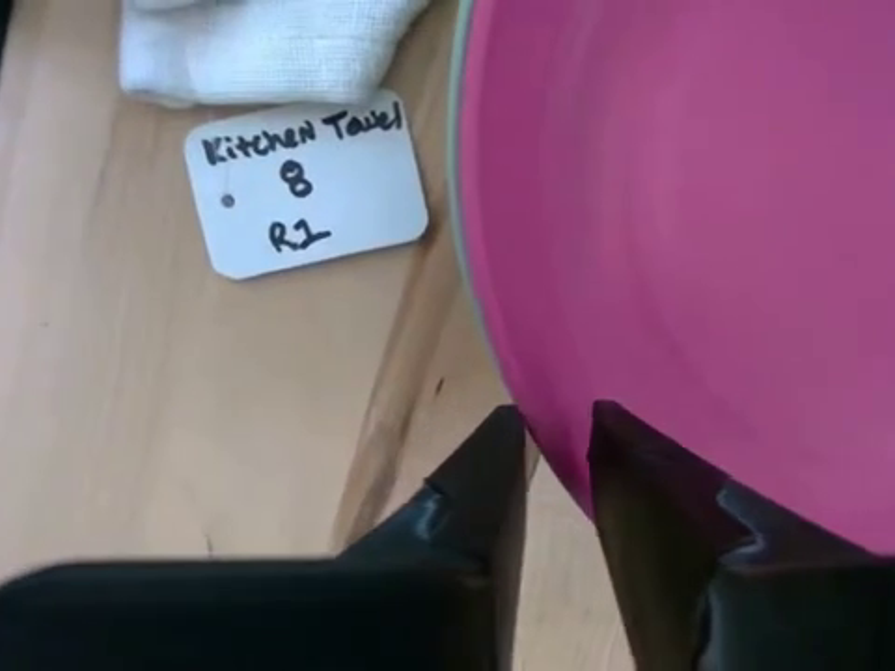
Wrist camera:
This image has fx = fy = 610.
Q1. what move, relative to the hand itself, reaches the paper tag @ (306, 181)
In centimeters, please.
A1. 5.5 to the left, then 4.0 up, then 4.6 forward

